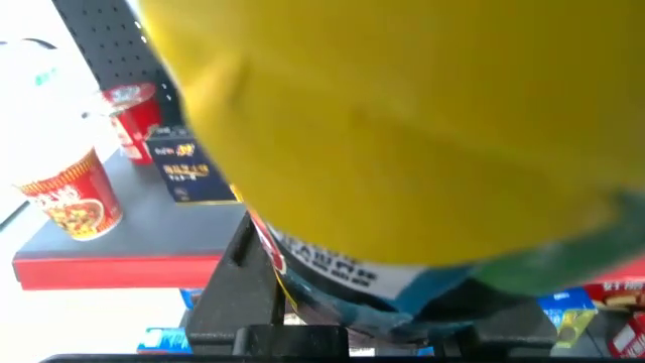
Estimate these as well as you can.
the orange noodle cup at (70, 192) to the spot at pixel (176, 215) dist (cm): 11.4
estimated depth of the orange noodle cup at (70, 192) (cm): 36.0
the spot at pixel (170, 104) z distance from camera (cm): 56.7
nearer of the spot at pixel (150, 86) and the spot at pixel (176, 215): spot at pixel (176, 215)
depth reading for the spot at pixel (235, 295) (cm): 7.6
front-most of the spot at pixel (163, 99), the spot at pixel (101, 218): spot at pixel (101, 218)
